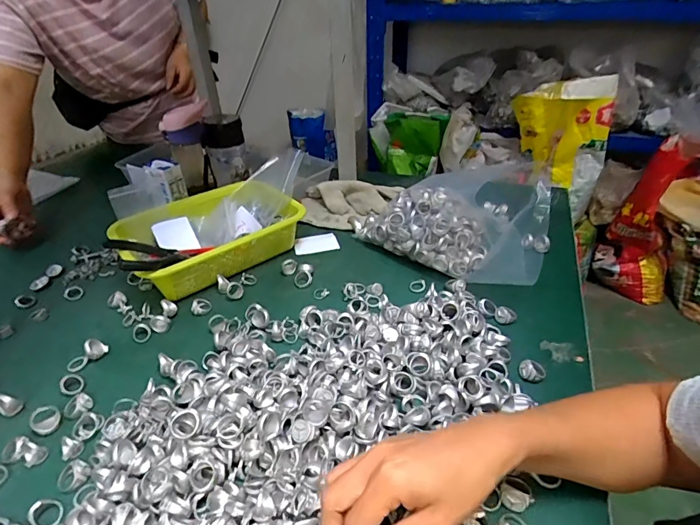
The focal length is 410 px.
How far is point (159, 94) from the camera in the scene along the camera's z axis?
109.3 centimetres

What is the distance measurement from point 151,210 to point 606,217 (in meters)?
1.677

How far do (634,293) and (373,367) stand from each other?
1.647 m

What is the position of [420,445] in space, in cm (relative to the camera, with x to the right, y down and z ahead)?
(4.7, 12.1, 27.4)

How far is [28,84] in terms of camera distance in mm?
884

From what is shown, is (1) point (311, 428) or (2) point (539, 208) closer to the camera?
(1) point (311, 428)

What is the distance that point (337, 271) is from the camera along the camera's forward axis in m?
0.653

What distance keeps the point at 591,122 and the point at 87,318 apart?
61.22 inches

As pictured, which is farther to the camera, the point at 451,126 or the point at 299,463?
the point at 451,126

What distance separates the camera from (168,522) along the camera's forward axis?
1.110 feet

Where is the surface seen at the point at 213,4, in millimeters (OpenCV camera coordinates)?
(-723, -1375, 2183)

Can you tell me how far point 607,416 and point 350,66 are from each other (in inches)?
28.83

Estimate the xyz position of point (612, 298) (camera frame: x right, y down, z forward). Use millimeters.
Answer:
(1059, 144, 1653)

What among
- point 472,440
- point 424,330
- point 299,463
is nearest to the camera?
point 472,440

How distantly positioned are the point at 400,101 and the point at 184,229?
5.188 feet

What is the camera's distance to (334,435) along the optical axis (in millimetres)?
389

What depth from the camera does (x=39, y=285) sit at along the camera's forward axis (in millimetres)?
643

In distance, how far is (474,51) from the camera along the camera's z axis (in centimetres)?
202.0

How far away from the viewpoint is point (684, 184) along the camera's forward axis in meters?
1.573

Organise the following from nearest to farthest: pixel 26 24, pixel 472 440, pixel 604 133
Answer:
pixel 472 440, pixel 26 24, pixel 604 133

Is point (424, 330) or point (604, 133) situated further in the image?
point (604, 133)

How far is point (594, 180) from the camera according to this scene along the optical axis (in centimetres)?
149.7

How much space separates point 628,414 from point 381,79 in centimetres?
193.2
